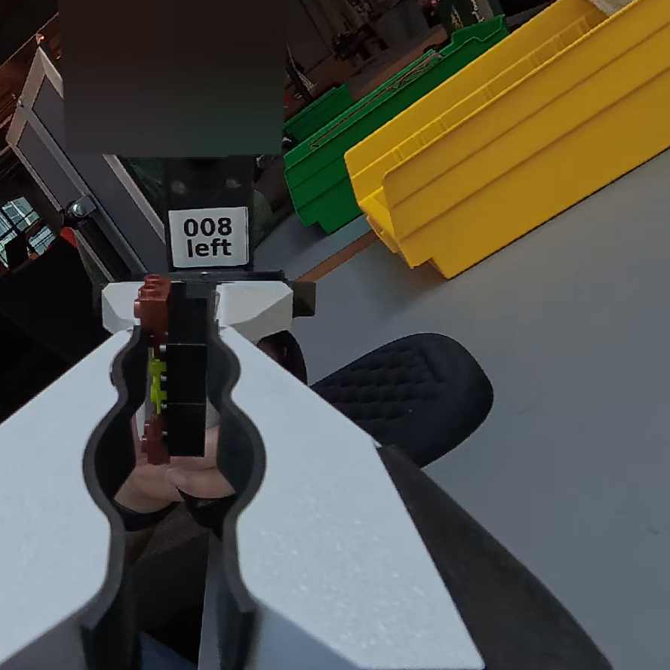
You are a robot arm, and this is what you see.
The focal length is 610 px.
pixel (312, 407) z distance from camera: 0.106 m
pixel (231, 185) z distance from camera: 0.296 m
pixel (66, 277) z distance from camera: 1.402 m
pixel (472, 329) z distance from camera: 0.433 m
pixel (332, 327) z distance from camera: 0.572 m
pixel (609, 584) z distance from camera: 0.231 m
